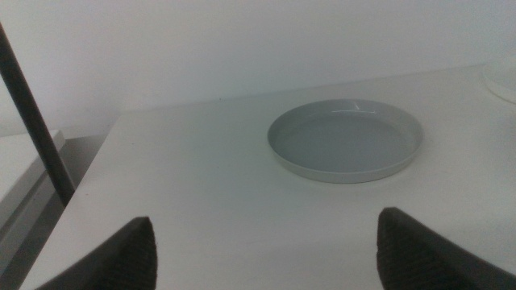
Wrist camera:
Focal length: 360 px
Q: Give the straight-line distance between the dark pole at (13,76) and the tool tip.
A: Something like 14.7 inches.
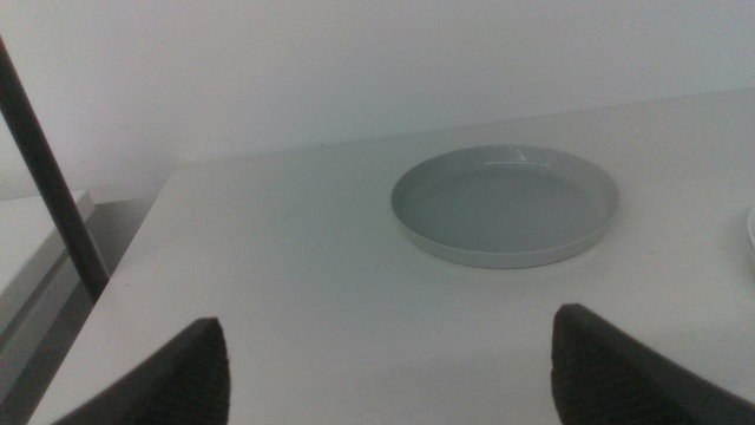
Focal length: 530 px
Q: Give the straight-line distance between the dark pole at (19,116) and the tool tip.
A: Something like 14.6 inches.
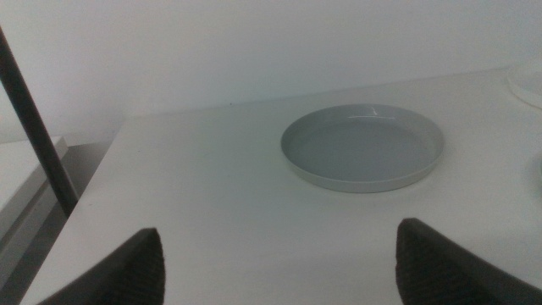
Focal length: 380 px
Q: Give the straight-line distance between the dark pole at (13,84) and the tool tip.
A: Something like 14.7 inches.
